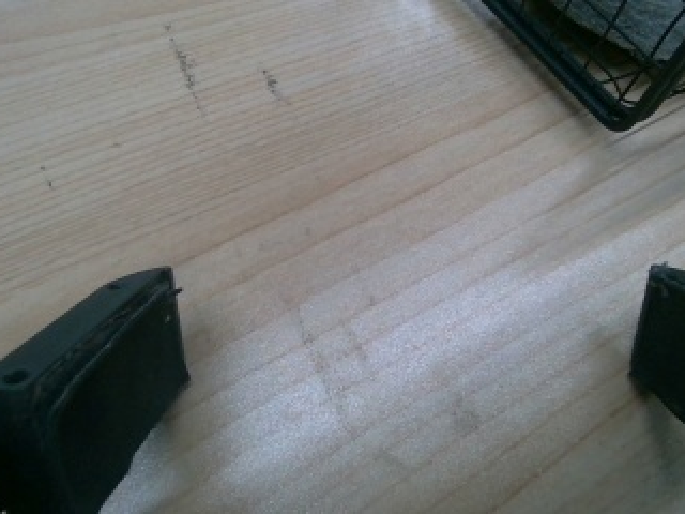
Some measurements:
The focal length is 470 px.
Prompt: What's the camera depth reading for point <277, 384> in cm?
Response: 9.8 centimetres

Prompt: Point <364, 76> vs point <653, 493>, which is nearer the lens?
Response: point <653, 493>

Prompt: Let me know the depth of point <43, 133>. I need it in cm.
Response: 13.1 centimetres

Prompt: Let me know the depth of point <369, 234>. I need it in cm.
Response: 11.3 centimetres

